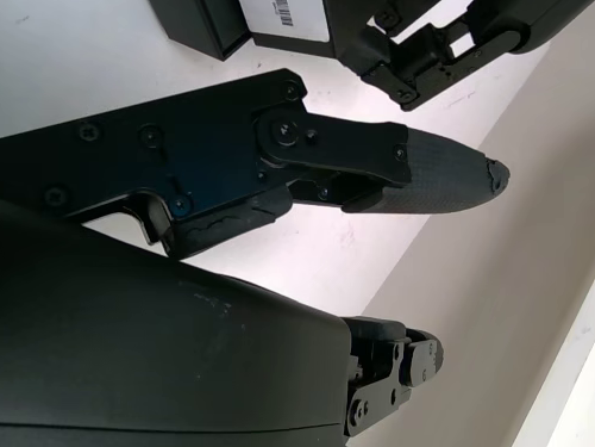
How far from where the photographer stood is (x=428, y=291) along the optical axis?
728 millimetres

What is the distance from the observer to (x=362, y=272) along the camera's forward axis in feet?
2.050

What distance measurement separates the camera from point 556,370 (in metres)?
0.555

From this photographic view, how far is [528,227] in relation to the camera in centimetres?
75.5

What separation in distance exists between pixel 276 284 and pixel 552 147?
0.616 metres

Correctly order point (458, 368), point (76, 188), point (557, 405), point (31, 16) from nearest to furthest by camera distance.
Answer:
point (76, 188) → point (31, 16) → point (557, 405) → point (458, 368)

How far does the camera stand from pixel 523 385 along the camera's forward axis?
0.681 m

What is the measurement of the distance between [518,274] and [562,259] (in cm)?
7.9

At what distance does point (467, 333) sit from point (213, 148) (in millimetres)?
713

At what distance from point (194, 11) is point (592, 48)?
91.3 centimetres

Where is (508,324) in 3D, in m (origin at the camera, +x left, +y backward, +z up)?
(-0.326, -0.713, -0.156)

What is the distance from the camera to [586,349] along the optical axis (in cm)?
56.3

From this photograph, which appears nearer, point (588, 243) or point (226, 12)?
point (226, 12)

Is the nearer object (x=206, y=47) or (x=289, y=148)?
(x=289, y=148)

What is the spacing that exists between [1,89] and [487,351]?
27.82 inches

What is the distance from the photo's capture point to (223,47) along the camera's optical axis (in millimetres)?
196

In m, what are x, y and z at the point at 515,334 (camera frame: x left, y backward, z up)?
(-0.335, -0.708, -0.170)

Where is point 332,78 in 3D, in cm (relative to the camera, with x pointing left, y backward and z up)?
(-2.5, -33.3, 10.5)

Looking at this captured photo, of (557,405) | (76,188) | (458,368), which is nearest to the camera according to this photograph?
(76,188)

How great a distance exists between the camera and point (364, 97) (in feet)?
1.260

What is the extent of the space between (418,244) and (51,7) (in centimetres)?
64.9

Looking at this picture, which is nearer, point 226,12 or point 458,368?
point 226,12

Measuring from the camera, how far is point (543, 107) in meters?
0.808
